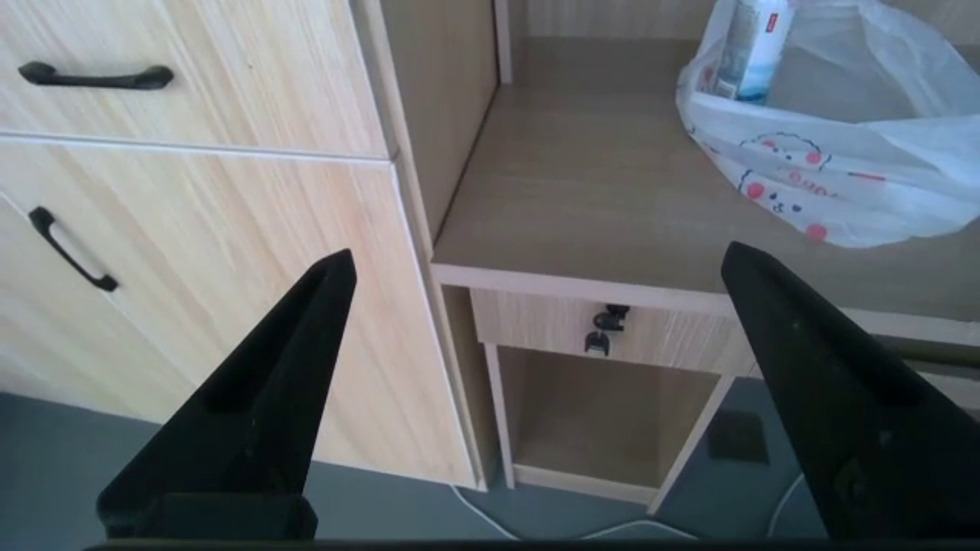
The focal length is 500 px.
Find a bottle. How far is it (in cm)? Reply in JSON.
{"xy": [763, 25], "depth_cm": 43.5}
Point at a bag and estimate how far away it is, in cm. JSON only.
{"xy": [852, 158], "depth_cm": 41.1}
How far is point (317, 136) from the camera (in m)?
0.36
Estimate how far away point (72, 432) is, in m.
1.00
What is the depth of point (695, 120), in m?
0.51
